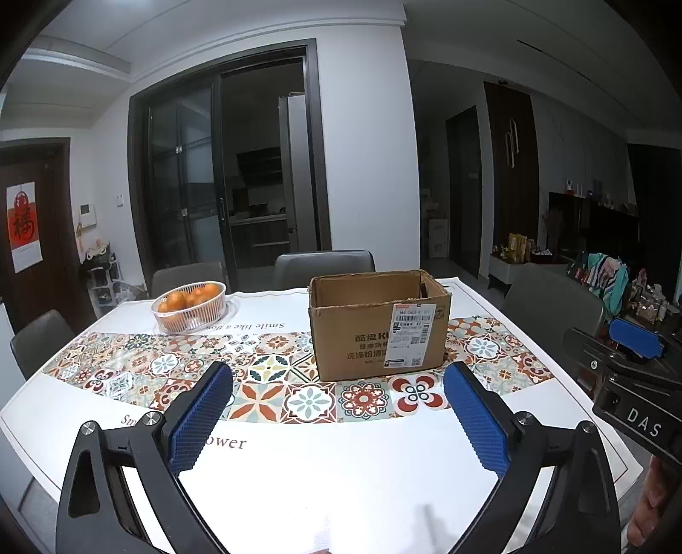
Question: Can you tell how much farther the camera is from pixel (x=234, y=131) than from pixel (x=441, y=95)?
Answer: Approximately 52cm.

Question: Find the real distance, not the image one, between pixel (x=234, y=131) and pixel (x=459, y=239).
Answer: Approximately 359cm.

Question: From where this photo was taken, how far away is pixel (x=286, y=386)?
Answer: Approximately 45cm.

